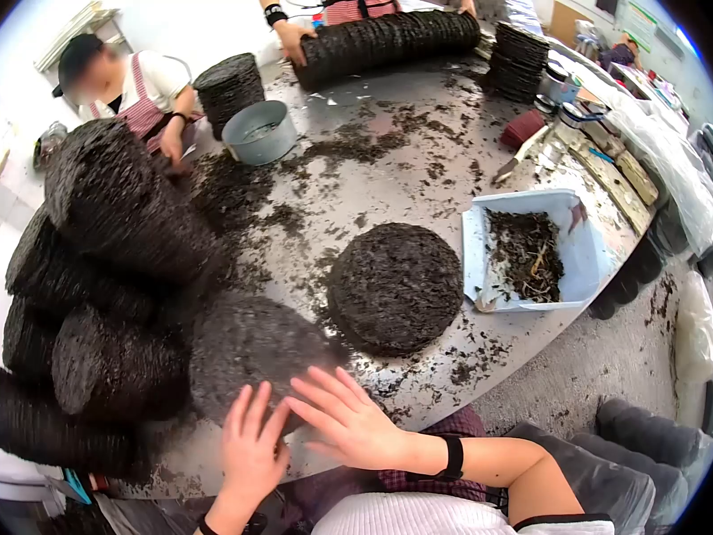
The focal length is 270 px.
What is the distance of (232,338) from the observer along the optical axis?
0.34 meters

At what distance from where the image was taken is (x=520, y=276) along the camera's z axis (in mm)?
453

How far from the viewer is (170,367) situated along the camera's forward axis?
16.18 inches

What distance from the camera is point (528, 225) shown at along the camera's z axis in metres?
0.49

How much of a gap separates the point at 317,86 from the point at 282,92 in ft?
0.44

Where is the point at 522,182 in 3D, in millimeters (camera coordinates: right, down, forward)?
(413, -210, 562)

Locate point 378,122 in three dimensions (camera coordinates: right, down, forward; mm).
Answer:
(63, -391, 667)

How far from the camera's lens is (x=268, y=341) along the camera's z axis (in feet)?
1.10

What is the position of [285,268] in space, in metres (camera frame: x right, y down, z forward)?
(-0.140, 0.001, 0.531)

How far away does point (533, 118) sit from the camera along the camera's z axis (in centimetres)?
57.8

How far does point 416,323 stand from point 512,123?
23.92 inches

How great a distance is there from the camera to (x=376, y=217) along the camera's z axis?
21.82 inches

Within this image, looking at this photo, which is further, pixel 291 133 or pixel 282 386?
pixel 291 133

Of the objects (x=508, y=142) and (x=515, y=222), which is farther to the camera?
(x=508, y=142)

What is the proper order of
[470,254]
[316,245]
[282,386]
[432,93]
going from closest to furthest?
[282,386] < [470,254] < [316,245] < [432,93]

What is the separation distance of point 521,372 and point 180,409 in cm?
125.1

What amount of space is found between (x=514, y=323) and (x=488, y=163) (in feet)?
1.28

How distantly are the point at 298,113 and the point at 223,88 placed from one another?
25.0 centimetres

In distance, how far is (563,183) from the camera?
0.56 m

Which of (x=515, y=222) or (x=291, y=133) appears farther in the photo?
(x=291, y=133)

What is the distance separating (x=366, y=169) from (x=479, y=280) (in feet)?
1.15

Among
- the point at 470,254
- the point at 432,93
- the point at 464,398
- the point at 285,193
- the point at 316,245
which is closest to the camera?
the point at 464,398

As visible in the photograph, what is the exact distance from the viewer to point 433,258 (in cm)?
41.2
